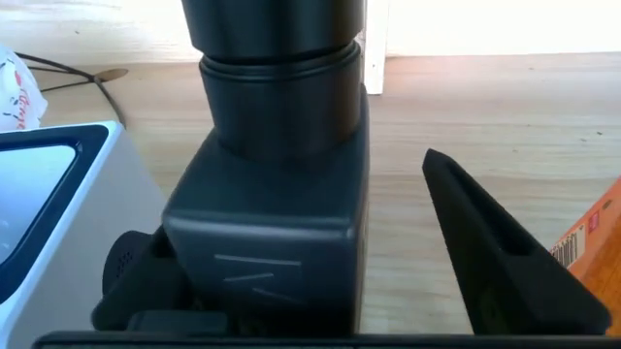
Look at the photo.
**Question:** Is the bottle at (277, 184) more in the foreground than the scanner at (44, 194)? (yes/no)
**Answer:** Yes.

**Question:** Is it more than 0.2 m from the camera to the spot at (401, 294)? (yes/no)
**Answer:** No.

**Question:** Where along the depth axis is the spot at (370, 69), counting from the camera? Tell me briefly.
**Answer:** Looks like 0.280 m.

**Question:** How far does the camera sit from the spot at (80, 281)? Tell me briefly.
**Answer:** Roughly 0.113 m.

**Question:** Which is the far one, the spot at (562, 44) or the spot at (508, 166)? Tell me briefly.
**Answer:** I'd go with the spot at (562, 44).

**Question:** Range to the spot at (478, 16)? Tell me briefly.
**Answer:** Depth: 0.316 m.

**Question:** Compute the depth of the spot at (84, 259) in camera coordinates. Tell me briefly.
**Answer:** 0.116 m.

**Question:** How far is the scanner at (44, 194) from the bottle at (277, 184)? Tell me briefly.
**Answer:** 0.121 m

